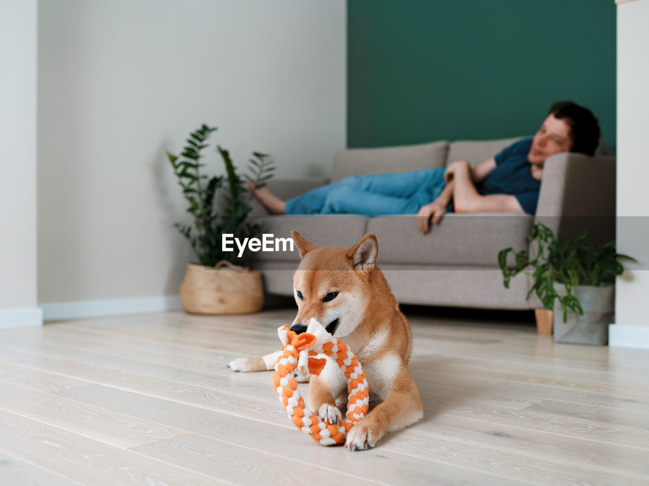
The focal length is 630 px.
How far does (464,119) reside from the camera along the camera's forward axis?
3921mm

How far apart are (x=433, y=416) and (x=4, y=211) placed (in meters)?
2.12

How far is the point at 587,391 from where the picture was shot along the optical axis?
156 cm

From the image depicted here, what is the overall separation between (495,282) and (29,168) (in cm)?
205

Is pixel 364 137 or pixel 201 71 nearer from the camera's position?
pixel 201 71

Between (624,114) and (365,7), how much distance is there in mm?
2583

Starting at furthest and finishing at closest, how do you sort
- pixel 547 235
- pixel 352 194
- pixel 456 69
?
1. pixel 456 69
2. pixel 352 194
3. pixel 547 235

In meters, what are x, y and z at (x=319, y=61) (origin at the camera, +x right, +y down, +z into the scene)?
(-0.04, -1.24, 4.35)

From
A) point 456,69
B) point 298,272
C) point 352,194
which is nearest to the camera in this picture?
point 298,272

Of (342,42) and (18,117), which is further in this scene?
(342,42)

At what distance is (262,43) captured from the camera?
3943 millimetres

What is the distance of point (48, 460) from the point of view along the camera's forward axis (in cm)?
101

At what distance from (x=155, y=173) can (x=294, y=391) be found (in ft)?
8.30

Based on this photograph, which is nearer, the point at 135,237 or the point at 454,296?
the point at 454,296

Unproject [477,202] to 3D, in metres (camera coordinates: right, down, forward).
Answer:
(0.67, -0.18, 2.81)

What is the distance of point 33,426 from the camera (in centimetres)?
120

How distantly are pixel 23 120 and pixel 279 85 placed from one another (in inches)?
69.4

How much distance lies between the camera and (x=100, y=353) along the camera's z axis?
205cm

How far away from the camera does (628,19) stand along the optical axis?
2.27 m

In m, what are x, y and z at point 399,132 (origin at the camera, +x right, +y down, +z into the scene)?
(0.50, -0.73, 4.23)

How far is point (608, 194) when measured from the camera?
2.73 meters

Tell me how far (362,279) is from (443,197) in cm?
175

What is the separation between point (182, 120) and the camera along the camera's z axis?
11.4 feet
